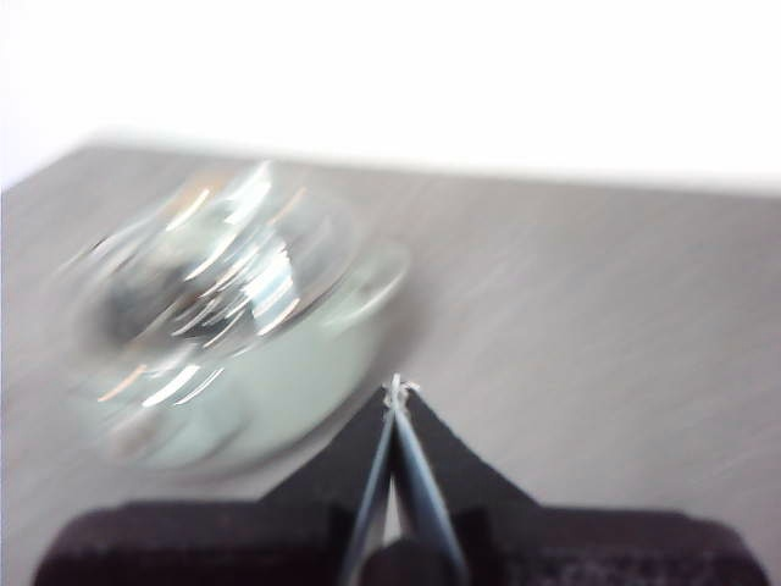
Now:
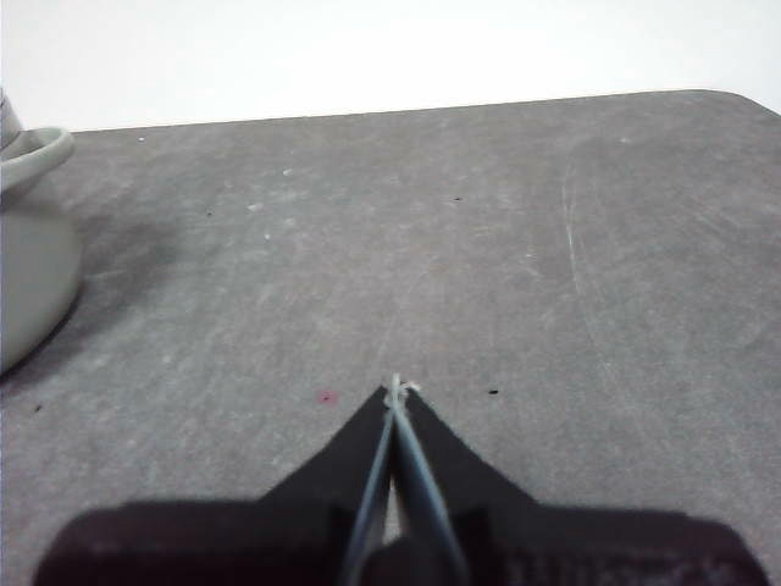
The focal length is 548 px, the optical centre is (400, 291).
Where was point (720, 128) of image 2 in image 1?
out of view
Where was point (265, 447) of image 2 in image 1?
hidden
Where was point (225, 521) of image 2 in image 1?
on the gripper
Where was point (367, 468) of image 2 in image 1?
on the gripper
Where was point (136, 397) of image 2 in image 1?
hidden
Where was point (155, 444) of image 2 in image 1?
hidden
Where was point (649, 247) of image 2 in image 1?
out of view
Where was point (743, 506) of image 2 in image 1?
out of view
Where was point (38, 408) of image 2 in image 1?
hidden
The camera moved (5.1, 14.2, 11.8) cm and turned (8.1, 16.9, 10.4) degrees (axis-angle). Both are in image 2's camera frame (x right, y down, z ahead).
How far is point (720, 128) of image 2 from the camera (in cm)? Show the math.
Same point in image 1: out of view, so can't triangulate
Depth ≈ 58.5 cm
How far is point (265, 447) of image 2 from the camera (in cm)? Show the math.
Same point in image 1: hidden, so can't triangulate
Depth ≈ 26.7 cm
